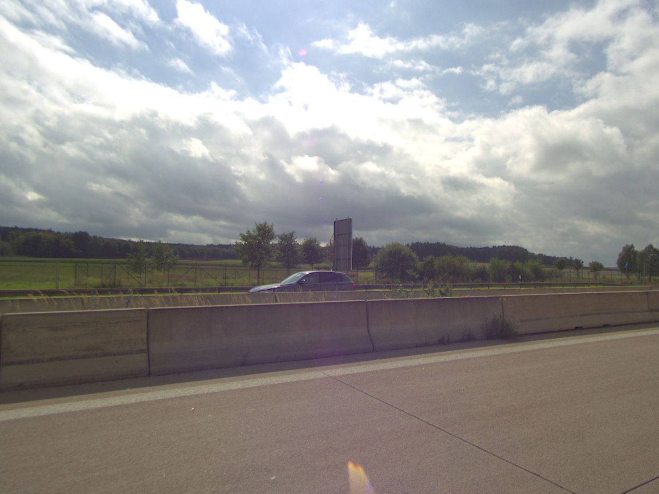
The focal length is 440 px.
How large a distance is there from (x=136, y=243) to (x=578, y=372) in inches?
1858

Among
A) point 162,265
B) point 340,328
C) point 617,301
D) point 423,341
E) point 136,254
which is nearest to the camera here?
point 340,328

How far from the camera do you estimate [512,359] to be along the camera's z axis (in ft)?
21.6

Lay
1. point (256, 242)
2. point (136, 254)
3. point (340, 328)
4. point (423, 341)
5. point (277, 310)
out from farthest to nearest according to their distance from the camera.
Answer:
point (256, 242) → point (136, 254) → point (423, 341) → point (340, 328) → point (277, 310)

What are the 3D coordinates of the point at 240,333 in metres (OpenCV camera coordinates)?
(-1.30, 1.21, 6.35)

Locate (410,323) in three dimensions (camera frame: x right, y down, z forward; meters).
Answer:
(1.47, 1.35, 7.96)

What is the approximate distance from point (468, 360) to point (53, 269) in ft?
103

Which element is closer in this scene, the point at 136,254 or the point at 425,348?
the point at 425,348

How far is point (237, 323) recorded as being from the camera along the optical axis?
635cm

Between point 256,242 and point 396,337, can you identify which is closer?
point 396,337

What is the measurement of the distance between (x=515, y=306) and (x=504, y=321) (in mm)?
877

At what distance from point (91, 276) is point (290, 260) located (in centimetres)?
2935

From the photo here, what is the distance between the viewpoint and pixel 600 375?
227 inches

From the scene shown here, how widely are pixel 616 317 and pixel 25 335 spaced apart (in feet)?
41.2

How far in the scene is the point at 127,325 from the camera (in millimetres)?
5596

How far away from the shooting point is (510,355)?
22.4 ft

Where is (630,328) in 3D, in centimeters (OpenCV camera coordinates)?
(688, 178, 995)

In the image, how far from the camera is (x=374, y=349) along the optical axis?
23.5ft

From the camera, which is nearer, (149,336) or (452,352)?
(149,336)

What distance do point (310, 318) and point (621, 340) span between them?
609cm

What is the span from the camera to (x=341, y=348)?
7.01 m

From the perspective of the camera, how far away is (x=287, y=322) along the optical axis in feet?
22.2

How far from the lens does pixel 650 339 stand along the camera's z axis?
853 centimetres
